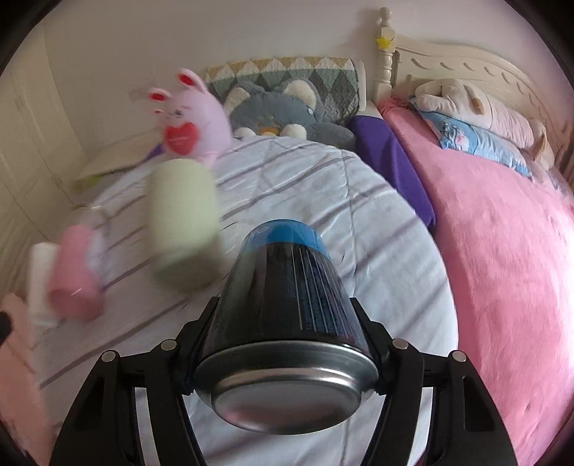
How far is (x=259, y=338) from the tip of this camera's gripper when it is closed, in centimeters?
6.6

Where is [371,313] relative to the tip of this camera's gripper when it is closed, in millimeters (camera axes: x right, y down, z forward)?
(69, 17, 30)

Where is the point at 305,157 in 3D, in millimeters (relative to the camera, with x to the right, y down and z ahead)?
(32, -121, 287)

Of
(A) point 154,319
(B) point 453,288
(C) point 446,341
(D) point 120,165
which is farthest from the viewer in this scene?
(D) point 120,165

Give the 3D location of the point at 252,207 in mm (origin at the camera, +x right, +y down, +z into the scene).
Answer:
(-33, -43, 241)

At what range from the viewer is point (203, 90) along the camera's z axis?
0.240 m

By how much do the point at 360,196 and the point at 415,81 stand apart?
1009 mm

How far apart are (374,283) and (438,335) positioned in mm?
75

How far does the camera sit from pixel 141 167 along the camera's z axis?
340 millimetres

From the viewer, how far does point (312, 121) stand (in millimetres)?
715

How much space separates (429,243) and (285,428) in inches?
8.48

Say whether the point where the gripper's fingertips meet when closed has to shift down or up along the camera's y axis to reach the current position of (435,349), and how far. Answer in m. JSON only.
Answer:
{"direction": "down", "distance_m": 0.048}

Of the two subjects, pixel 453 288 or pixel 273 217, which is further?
pixel 453 288

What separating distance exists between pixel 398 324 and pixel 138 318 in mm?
230

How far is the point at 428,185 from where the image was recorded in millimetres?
483

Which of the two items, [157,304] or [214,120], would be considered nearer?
[157,304]

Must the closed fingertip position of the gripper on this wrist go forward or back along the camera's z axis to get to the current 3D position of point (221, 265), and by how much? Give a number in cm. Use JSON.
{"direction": "forward", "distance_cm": 5.8}

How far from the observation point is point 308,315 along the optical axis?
0.072 metres

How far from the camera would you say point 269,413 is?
0.208 feet

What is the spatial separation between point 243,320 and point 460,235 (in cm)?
51.2

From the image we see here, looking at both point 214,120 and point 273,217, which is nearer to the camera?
point 273,217

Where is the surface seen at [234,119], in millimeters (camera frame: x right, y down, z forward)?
(-185, -485, 742)

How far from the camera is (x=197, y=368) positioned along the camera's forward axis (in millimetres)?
63

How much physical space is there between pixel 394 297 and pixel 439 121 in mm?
854

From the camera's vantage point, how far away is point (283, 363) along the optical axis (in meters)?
0.058

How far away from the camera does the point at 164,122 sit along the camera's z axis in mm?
258

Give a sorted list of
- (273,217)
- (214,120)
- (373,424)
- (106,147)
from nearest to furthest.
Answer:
1. (373,424)
2. (273,217)
3. (214,120)
4. (106,147)
